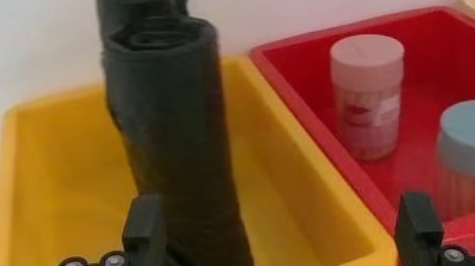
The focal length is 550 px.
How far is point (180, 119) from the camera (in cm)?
22.8
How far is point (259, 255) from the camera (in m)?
0.347
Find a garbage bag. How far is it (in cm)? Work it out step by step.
Pixel: (176, 150)
Edge pixels: (125, 148), (228, 131)
Apparent size = sqrt((228 - 125)^2 + (148 - 131)^2) = 104 px
Physical size ≈ 4.7 cm
Distance = focal length * physical size / apparent size = 550 * 4.7 / 104 = 24.9 cm
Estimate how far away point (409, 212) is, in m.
0.165
